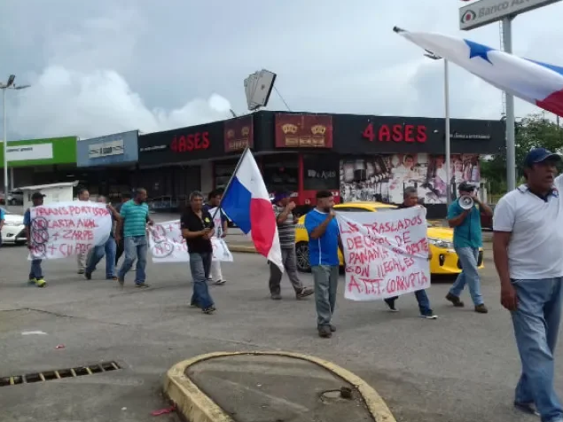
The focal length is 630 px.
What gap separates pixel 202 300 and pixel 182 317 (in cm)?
38

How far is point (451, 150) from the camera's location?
111ft

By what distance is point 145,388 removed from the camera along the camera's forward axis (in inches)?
218

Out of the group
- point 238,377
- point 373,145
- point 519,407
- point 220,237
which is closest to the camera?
point 519,407

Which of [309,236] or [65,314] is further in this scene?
[65,314]

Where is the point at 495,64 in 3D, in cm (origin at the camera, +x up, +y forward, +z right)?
(93, 394, 135)

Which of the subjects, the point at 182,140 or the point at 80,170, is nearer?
the point at 182,140

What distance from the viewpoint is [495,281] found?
1157 centimetres

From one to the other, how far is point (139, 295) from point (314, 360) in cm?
566

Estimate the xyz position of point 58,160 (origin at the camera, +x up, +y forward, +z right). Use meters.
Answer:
(3.88, 50.29, -17.28)

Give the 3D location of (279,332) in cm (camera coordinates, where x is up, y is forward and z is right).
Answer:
(-147, 773, -2)

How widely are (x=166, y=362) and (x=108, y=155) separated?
39203 mm

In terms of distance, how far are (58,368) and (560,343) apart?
513 centimetres

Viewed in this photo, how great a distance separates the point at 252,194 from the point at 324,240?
1629mm

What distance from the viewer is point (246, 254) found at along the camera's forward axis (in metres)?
18.2

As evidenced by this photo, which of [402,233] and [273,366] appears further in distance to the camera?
[402,233]

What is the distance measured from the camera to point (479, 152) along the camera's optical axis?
34.5 meters

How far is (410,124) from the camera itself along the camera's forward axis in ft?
109

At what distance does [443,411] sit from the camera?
4614mm

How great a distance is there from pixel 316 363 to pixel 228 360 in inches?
33.3

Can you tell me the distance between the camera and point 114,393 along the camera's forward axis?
5426 millimetres

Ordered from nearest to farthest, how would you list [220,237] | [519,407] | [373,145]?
[519,407] → [220,237] → [373,145]

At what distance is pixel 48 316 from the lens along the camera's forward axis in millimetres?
9127
